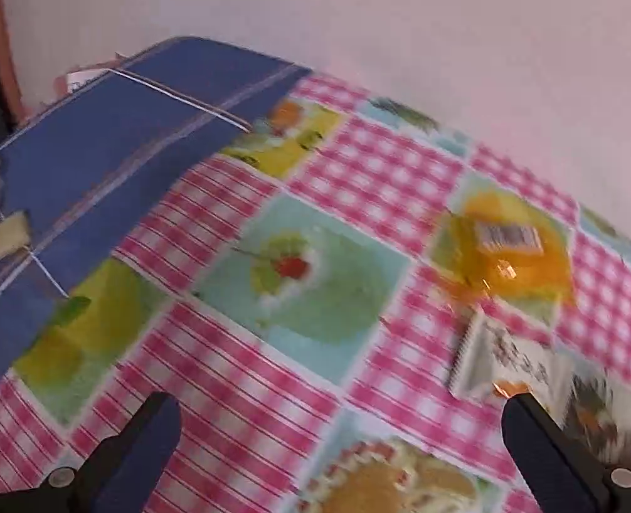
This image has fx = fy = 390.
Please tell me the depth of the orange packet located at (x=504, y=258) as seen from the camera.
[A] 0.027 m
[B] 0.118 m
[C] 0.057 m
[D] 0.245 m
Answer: [D] 0.245 m
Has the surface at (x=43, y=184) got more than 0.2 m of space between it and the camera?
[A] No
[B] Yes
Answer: [B] Yes
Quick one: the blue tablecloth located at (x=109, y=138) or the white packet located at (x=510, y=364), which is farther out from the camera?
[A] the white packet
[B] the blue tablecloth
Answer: [B] the blue tablecloth
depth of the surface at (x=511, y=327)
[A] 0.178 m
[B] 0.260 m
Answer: [B] 0.260 m
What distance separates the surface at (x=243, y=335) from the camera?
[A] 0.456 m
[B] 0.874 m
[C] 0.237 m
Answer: [C] 0.237 m
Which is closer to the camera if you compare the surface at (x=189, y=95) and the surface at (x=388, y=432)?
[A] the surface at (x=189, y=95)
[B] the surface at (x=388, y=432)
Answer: [B] the surface at (x=388, y=432)
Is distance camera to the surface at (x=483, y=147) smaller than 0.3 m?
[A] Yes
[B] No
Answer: [B] No
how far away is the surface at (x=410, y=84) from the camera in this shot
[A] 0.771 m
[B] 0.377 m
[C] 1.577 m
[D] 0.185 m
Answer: [B] 0.377 m
